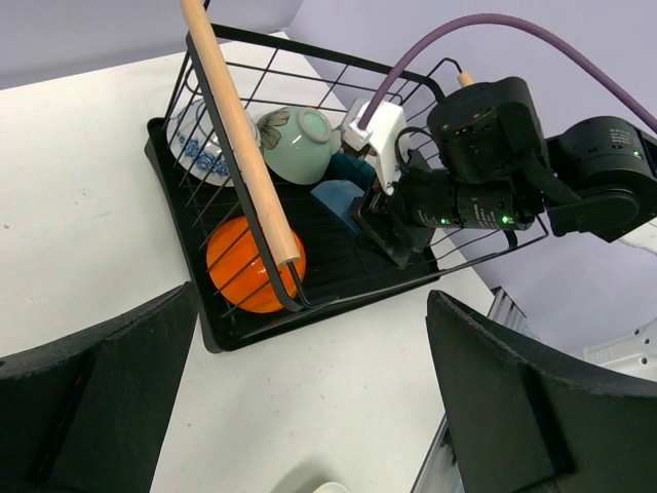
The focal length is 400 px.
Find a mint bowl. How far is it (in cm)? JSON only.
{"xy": [298, 144], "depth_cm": 52.8}
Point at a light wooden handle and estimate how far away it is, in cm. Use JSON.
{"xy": [241, 134], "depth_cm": 30.3}
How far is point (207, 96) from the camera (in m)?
0.356
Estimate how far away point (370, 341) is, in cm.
60.0
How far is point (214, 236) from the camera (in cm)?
43.5
